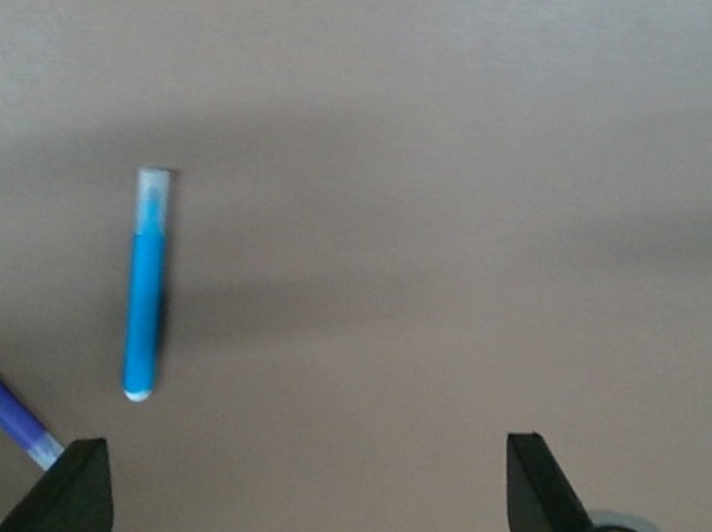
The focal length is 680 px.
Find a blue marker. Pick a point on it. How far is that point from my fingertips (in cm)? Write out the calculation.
Where the fingertips would meet: at (309, 447), depth ≈ 16.4 cm
Blue marker: at (147, 268), depth ≈ 36.4 cm
Forward = object depth − fingertip depth = 36.4 − 16.4 = 20.0 cm
Right of the fingertips ≈ -10.1 cm
Down from the fingertips ≈ -2.4 cm
Straight-line distance = √(forward² + right² + down²) = √(20.0² + (-10.1)² + (-2.4)²) = 22.5 cm
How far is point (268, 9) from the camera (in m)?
0.342
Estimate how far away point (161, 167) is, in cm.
36.2
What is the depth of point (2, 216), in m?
0.371
